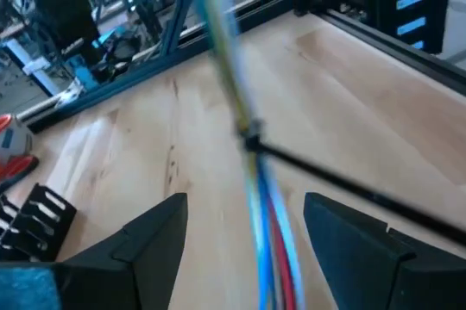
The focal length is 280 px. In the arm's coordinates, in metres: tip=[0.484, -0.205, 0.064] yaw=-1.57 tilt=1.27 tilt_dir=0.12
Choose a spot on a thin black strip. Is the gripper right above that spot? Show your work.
Thin black strip: pixel (403, 209)
Where the gripper would land: (290, 284)
Offset right in the picture: about 0.070 m
Offset up in the picture: about 0.029 m
Picture right, in the arm's axes = (cos(yaw), sin(yaw)) = (cos(-1.57), sin(-1.57)) = (0.001, -1.000)
Picture up, in the arm's axes = (-sin(yaw), cos(yaw)) = (1.000, 0.001)
Move = offset right * picture right + offset up * picture up = 0.070 * (0.001, -1.000) + 0.029 * (1.000, 0.001) = (0.029, -0.070) m
Target = tip + move = (0.484, -0.205) + (0.029, -0.070) = (0.513, -0.275) m
Distance to move = sqrt(0.029^2 + (-0.070)^2) = 0.076 m
Lined up (within 0.02 m)? 0.076 >= 0.02, so no
